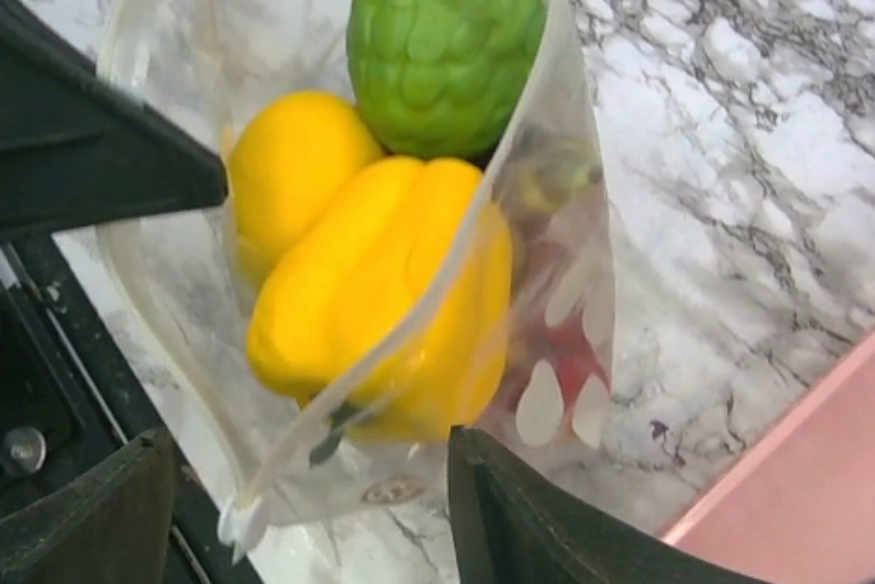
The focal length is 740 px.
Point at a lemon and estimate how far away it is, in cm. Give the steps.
Position in the image: (309, 141)
Endpoints: (236, 222), (350, 103)
Apparent span = √((350 − 236)² + (222 − 103)²) = 165 px
True span ≈ 6.0 cm
Distance from the camera = focal length × true span / apparent span = 740 × 6.0 / 165 = 26.9 cm
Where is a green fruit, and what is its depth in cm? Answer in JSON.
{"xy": [445, 19], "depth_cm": 23.0}
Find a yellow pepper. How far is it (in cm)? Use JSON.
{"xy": [367, 261], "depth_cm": 21.1}
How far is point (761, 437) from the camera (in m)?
0.343
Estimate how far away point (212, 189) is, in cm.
20.2
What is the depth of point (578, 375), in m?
0.268
